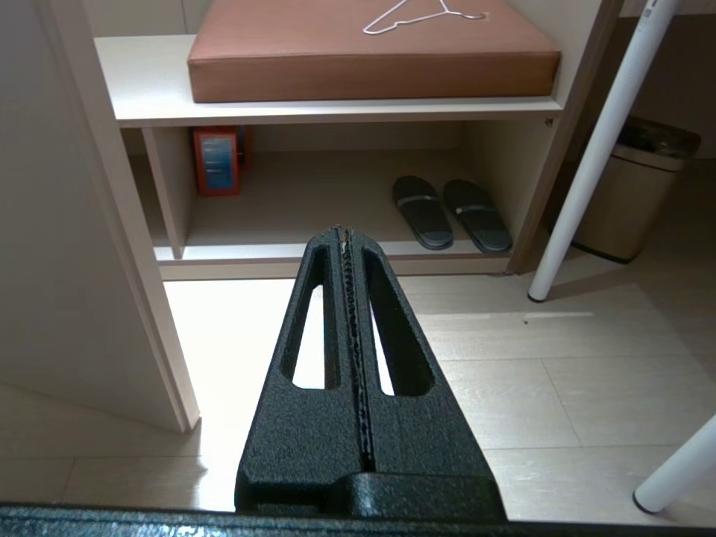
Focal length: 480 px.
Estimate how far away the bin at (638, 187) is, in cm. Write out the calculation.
True size ≈ 31.4 cm
Edge pixels: (607, 258), (666, 125)
Size in pixels = √((666 − 607)² + (258 − 125)²) = 145 px
Distance = focal length × true size ÷ size in pixels = 480 × 31.4 ÷ 145 = 103.9 cm
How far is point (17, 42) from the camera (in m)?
0.424
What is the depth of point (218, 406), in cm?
91.3
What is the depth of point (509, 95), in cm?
91.4
